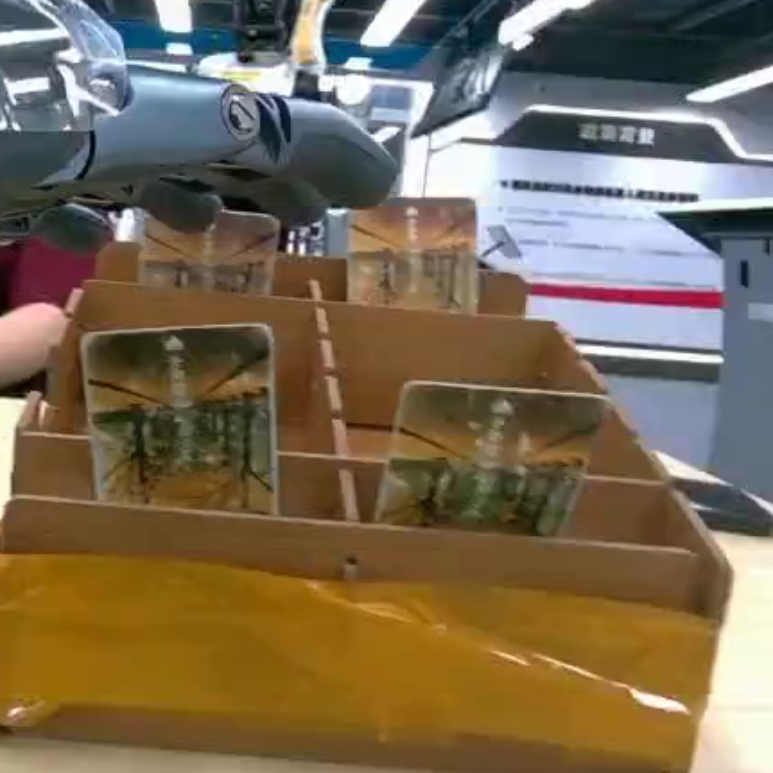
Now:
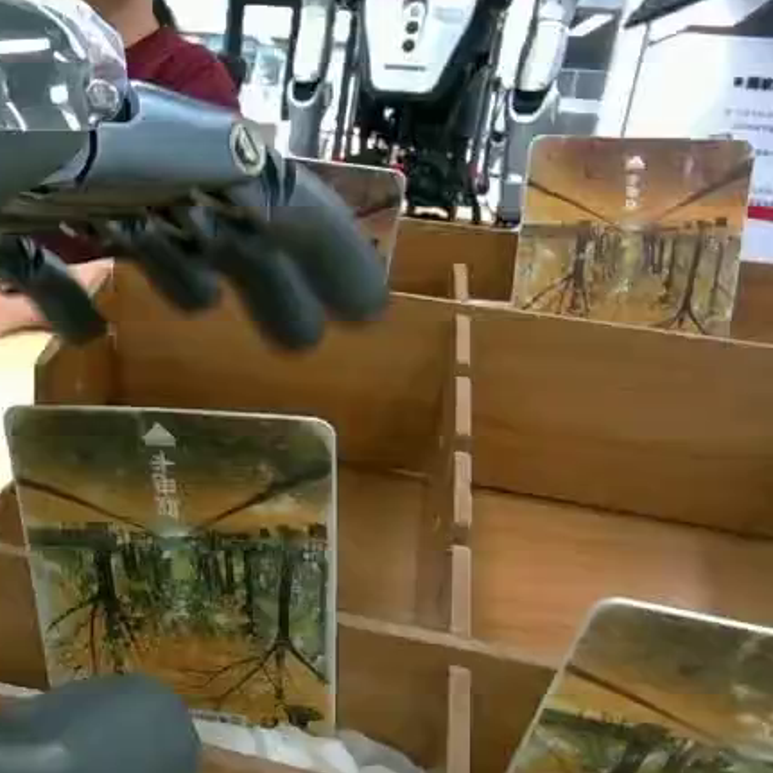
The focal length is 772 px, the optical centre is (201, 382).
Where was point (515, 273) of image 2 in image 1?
[348, 283]
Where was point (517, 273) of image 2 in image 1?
[349, 283]
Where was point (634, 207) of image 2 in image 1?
[414, 238]
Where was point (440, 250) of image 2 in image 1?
[301, 271]
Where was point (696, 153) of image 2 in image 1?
[445, 205]
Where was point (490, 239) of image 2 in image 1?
[331, 263]
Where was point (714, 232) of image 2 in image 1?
[461, 251]
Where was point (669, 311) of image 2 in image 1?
[442, 300]
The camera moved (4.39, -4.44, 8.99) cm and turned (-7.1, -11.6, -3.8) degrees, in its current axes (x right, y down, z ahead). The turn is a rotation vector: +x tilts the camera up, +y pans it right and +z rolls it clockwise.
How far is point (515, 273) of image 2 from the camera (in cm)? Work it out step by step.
Same point in image 1: (348, 283)
Lens distortion: small
With the camera's turn undone = (348, 283) rotated by (7.1, 11.6, 3.8) degrees = (535, 190)
Shift in y = 190 − 273 = -83 px
Pixels from centre = 190 − 382 = -192 px
Depth = (focal length × move down − pixels from centre × move ahead) / shift = (772 × (-4.44) − (-192) × 8.99) / (-83) = (-3427.68 − (-1726.08)) / (-83) = -1701.6 / (-83) = 20.5 cm
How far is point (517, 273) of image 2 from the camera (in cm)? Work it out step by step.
Same point in image 1: (349, 283)
Lens distortion: small
With the camera's turn undone = (349, 283) rotated by (7.1, 11.6, 3.8) degrees = (536, 190)
Shift in y = 190 − 273 = -83 px
Pixels from centre = 190 − 382 = -192 px
Depth = (focal length × move down − pixels from centre × move ahead) / shift = (772 × (-4.44) − (-192) × 8.99) / (-83) = (-3427.68 − (-1726.08)) / (-83) = -1701.6 / (-83) = 20.5 cm
